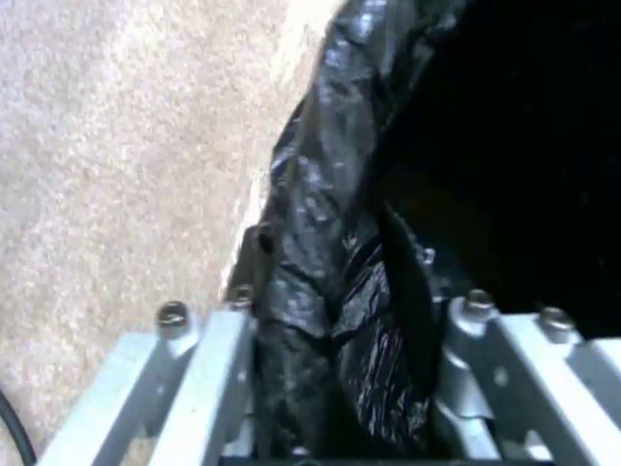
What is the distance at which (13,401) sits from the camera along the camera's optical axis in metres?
0.284

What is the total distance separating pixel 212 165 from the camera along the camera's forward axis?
335 mm

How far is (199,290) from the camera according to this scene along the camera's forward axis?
0.318 m

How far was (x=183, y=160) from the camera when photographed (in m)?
0.333

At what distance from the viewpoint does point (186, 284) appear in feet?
1.042

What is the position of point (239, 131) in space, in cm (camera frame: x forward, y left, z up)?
(34.3, 6.8, 7.4)

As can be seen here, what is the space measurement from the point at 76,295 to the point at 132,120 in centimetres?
12.7

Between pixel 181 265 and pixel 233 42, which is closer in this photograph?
pixel 181 265

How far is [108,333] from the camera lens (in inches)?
12.02

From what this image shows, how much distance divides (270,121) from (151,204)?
12.5 cm

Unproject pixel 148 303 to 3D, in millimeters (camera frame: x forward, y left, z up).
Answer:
(311, 142, -46)

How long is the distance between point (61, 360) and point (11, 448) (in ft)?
0.183

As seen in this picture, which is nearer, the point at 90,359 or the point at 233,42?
the point at 90,359

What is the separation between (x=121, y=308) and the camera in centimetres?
30.6

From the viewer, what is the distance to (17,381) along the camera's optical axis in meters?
0.286

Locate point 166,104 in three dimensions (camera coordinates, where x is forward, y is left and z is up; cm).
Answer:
(33.7, 13.8, 9.2)

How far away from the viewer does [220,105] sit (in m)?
0.347

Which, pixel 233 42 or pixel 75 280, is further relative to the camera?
pixel 233 42

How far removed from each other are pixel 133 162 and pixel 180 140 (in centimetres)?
4.4

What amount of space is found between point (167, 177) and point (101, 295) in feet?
0.313

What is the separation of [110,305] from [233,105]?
0.176 m
